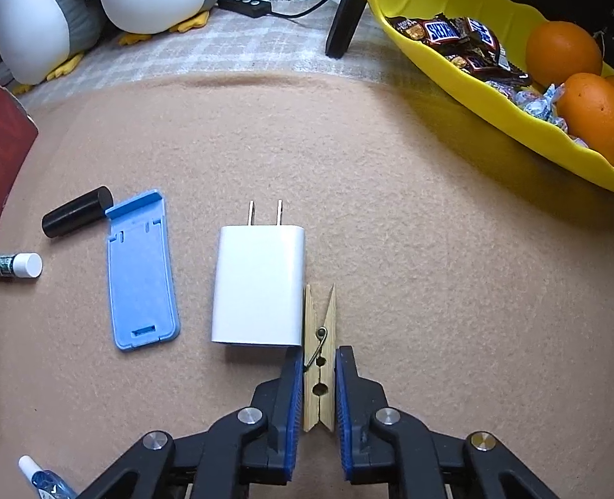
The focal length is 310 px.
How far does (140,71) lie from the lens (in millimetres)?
211

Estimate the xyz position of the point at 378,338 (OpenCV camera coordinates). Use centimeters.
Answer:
(3.1, 3.8, 12.7)

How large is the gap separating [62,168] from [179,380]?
18.3 cm

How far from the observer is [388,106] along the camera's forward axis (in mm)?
175

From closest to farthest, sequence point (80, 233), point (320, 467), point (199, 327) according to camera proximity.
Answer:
point (320, 467) → point (199, 327) → point (80, 233)

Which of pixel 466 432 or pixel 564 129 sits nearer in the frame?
pixel 466 432

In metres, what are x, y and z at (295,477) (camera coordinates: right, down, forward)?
(-0.006, 0.096, 0.106)

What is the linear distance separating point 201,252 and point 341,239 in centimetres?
6.7

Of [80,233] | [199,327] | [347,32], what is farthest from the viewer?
[347,32]

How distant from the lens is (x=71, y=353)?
5.00 inches

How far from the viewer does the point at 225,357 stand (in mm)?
126

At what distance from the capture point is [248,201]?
0.153m

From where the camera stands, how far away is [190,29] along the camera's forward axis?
23.3cm

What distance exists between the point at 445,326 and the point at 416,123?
119mm

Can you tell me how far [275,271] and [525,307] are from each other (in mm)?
125

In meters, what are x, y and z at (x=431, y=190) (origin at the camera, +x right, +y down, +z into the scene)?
(0.065, -0.032, 0.152)

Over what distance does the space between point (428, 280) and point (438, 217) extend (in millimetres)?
34

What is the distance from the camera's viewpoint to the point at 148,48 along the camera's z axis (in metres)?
0.227

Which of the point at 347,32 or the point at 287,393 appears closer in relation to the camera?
the point at 287,393

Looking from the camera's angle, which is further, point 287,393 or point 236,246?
point 236,246

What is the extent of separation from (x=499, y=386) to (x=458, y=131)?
148 mm

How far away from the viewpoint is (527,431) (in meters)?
0.105

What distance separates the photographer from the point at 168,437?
0.209 ft
